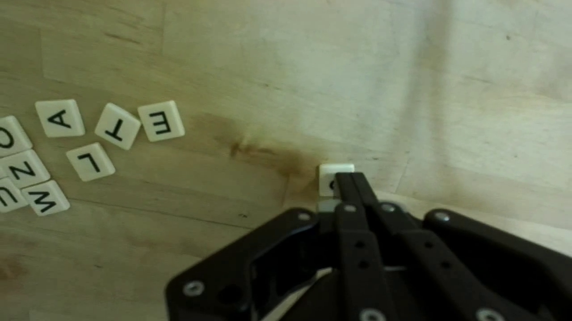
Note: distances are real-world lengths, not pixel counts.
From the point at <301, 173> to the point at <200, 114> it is 62 millimeters.
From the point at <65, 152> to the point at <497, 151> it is 231 millimeters.
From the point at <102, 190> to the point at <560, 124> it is 247 millimeters.
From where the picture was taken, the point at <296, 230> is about 112 millimeters away.
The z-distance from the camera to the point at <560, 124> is 168 millimeters.
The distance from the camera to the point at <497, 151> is 175 millimeters.
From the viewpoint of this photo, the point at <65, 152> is 176 millimeters away.
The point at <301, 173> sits 180 millimeters from the camera.
